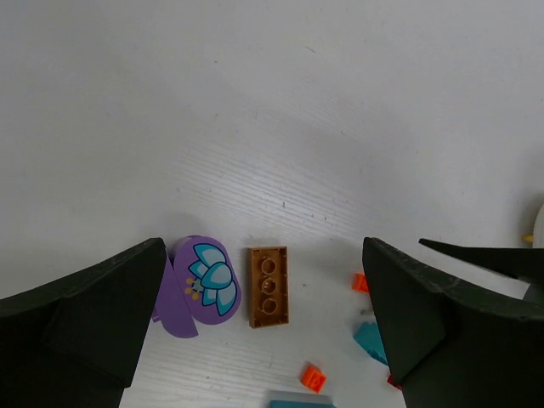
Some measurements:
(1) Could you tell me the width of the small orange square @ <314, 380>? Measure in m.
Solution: Just about 0.020 m.
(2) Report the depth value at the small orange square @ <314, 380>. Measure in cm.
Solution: 28.7 cm or so.
